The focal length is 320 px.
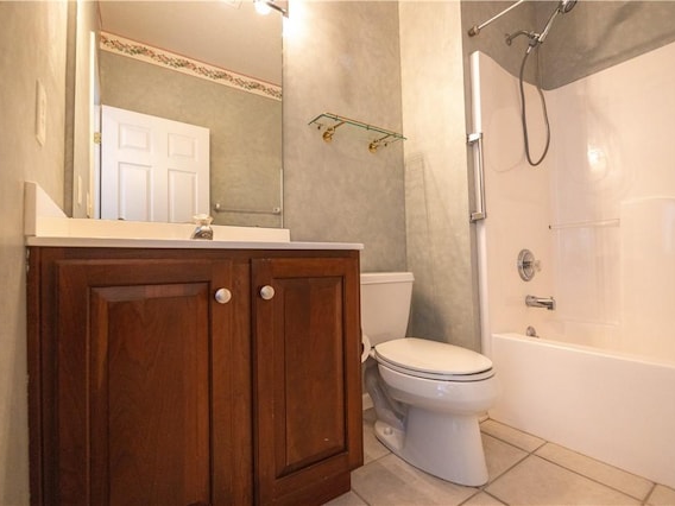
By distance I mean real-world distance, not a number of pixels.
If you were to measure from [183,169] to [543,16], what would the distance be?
7.80ft

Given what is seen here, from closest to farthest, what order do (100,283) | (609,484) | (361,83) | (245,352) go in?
1. (100,283)
2. (245,352)
3. (609,484)
4. (361,83)

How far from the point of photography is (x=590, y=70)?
6.10 feet

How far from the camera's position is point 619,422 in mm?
1156

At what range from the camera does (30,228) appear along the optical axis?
0.60 m

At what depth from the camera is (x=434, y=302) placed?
1.71m

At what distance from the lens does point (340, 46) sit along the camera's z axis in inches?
66.8

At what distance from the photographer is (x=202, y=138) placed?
1.31 m

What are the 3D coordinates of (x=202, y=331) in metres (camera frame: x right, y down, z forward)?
(-0.31, 0.18, 0.75)

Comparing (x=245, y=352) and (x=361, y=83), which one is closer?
(x=245, y=352)

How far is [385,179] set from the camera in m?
1.82

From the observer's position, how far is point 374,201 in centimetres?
177

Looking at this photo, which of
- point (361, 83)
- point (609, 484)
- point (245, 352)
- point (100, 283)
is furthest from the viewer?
point (361, 83)

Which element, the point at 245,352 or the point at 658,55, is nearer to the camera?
the point at 245,352

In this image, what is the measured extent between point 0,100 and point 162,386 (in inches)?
22.5

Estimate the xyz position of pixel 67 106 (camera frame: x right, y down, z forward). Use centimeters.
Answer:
(-82, -45, 99)

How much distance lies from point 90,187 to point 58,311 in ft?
2.22

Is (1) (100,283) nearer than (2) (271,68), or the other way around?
(1) (100,283)

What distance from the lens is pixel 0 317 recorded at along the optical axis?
1.52ft

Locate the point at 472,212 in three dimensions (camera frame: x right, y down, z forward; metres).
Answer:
(0.66, -0.20, 1.57)

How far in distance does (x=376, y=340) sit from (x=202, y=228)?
2.93ft

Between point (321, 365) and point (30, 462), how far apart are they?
0.61 meters

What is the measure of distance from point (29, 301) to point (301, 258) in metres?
0.56
